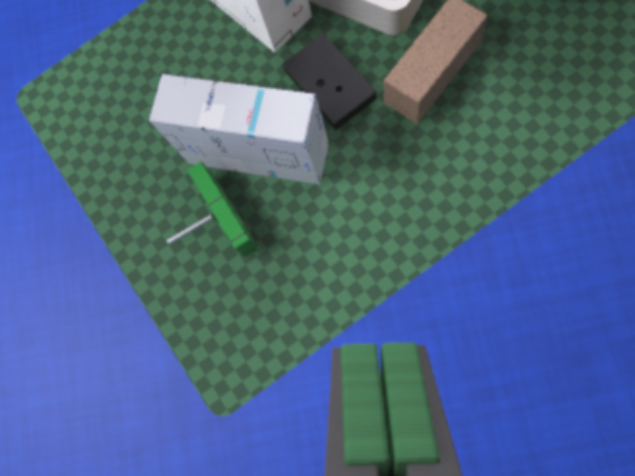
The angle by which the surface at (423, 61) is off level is 0 deg.
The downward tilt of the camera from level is 73 deg.
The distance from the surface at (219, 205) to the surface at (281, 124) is 7cm.
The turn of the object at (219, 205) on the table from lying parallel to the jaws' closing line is 59 deg.
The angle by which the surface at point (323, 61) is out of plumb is 90 deg.
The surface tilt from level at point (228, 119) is 0 deg.
